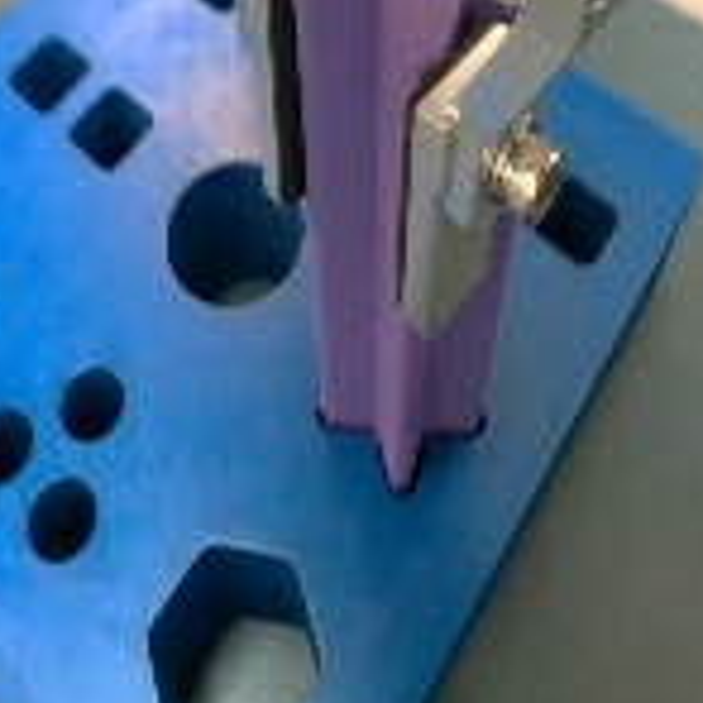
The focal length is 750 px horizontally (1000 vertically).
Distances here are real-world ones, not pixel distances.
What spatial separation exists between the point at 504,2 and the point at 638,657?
169 mm

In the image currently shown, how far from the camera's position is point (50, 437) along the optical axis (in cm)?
20.2

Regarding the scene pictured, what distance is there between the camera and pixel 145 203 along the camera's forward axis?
9.23 inches

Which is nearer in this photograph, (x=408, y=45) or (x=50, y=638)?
(x=408, y=45)

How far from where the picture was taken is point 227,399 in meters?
0.206

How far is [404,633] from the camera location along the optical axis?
0.591 ft

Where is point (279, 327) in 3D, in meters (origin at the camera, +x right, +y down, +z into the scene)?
(-0.021, -0.005, 0.215)

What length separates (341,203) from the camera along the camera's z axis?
0.153 metres

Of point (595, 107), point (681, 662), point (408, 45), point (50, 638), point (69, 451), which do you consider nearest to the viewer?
point (408, 45)

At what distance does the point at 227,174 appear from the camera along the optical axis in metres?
0.243

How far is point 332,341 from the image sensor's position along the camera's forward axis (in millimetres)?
178

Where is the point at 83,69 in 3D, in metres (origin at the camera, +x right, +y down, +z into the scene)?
(-0.096, -0.076, 0.265)

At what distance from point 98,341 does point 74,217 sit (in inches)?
1.48

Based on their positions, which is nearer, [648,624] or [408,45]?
[408,45]

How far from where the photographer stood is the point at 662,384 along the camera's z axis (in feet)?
0.866

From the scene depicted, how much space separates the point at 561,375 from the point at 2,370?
6.24 inches

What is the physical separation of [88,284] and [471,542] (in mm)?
125

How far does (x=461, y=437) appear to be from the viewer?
200 millimetres

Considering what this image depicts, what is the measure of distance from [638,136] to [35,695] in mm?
214

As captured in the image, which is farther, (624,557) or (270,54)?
(624,557)

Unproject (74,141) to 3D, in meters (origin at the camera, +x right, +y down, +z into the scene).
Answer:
(-0.093, -0.053, 0.249)

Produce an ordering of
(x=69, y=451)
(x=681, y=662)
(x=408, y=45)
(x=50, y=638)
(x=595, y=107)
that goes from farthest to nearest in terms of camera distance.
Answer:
(x=595, y=107), (x=681, y=662), (x=69, y=451), (x=50, y=638), (x=408, y=45)

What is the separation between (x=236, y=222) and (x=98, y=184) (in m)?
0.047
